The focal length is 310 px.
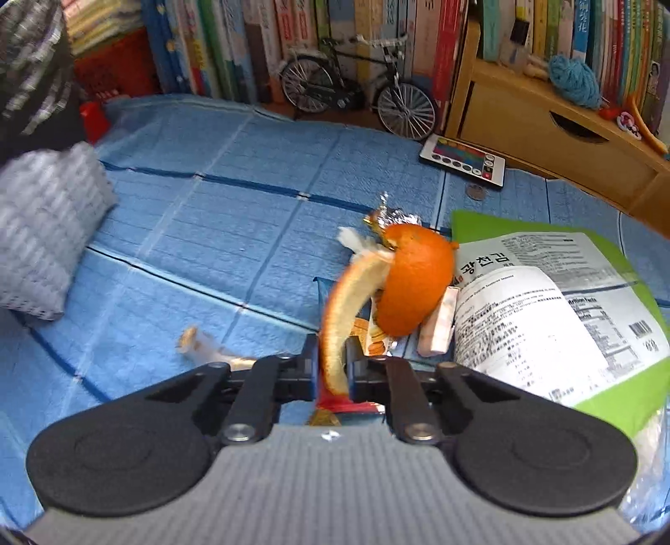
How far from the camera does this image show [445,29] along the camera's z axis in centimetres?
19.9

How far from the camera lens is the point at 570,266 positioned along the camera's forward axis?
16.6 centimetres

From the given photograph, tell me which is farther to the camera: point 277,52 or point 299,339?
point 277,52

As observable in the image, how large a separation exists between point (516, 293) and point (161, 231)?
0.27 metres

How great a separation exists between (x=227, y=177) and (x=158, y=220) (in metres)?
0.07

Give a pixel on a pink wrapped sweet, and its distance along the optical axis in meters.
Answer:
(437, 326), 0.170 meters

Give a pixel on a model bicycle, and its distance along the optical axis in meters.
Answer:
[360,92], 0.286 meters

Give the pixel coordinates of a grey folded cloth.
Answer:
(46, 226)

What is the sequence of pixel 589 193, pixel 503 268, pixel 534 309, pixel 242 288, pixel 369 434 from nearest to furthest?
pixel 369 434 → pixel 534 309 → pixel 503 268 → pixel 242 288 → pixel 589 193

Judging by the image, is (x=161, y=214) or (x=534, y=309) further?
(x=161, y=214)

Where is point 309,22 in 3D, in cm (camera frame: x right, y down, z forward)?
(-2.3, -25.0, 24.8)

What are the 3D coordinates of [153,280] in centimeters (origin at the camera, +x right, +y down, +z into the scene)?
(-13.9, 1.1, 21.6)

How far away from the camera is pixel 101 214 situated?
0.809ft

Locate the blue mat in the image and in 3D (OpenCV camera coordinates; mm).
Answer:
(208, 234), at (-99, -26, 236)

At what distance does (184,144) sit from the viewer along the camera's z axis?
300mm

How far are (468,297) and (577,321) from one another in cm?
6.8

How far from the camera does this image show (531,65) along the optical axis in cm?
21.1

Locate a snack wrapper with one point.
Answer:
(372,335)

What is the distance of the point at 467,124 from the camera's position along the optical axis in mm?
265

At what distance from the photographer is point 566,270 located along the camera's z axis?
16.3cm

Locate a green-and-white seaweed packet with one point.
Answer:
(606, 324)

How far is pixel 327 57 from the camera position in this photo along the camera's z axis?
0.27 metres

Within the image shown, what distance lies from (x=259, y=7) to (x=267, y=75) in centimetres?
8.9
